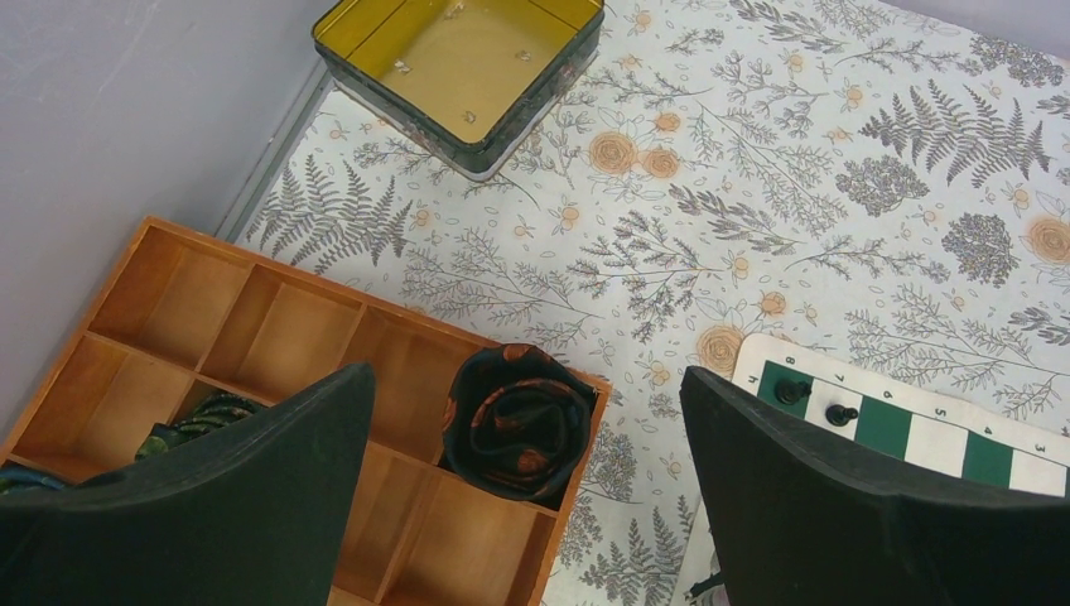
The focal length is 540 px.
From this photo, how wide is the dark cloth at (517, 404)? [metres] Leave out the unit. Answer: 0.087
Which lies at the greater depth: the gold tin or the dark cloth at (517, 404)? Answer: gold tin
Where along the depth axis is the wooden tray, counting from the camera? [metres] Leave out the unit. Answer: 0.376
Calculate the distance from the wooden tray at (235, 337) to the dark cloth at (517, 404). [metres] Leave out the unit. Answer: 0.206
